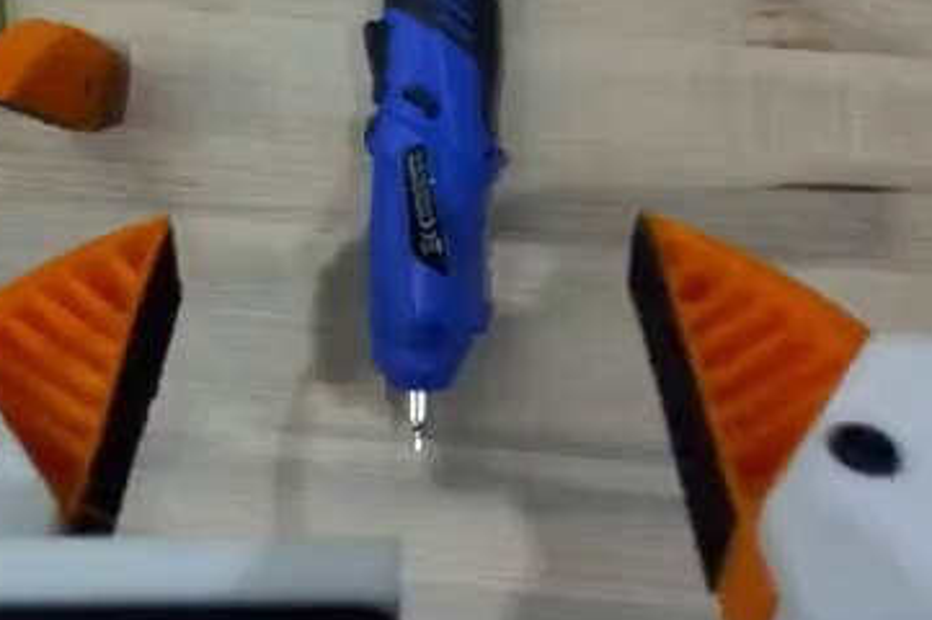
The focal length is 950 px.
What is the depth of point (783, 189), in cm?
40.4
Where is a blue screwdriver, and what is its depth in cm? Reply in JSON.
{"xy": [435, 34], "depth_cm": 37.8}
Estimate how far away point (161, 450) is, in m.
0.41
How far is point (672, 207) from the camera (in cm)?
40.6
